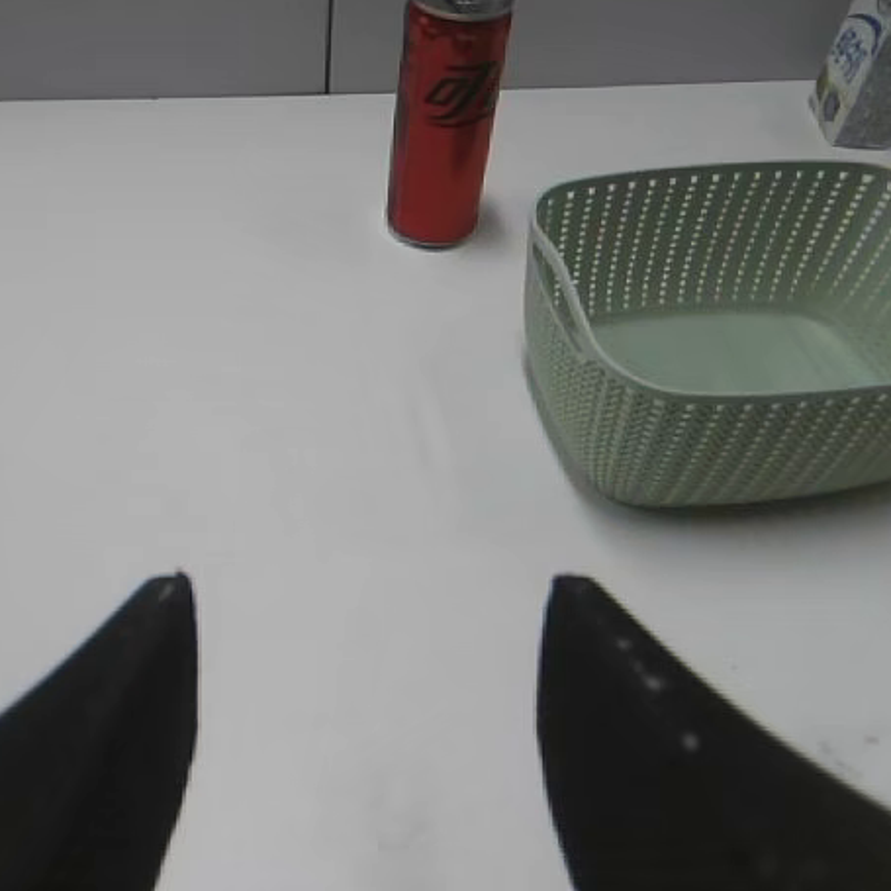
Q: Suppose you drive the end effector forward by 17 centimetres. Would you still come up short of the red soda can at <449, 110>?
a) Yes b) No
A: a) Yes
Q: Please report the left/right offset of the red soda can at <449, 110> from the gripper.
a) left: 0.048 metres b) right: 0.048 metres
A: b) right: 0.048 metres
